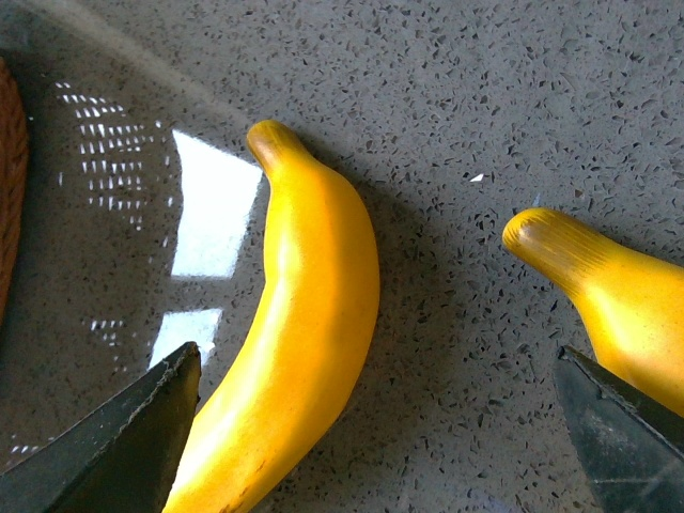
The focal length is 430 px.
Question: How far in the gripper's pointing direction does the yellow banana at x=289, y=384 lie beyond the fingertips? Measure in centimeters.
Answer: 1.0 centimeters

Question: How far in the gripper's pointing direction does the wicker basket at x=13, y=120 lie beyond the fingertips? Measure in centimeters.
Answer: 13.6 centimeters

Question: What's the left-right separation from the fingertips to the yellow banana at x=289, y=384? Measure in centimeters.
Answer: 2.3 centimeters to the left

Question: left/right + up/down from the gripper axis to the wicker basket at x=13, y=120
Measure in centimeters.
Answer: 16.9 centimeters to the left, 2.6 centimeters up

